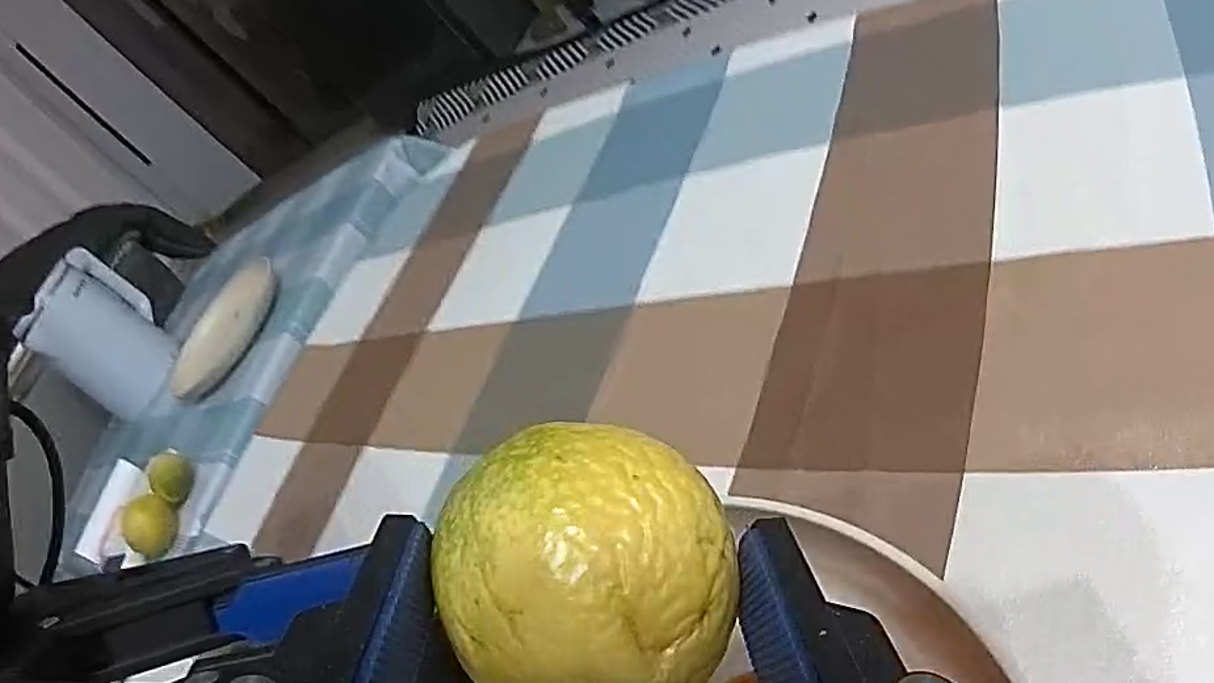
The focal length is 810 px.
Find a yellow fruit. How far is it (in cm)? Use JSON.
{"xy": [586, 552], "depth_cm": 10.7}
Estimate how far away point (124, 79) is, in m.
2.65
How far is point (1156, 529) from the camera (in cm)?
13.6
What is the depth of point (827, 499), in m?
0.20
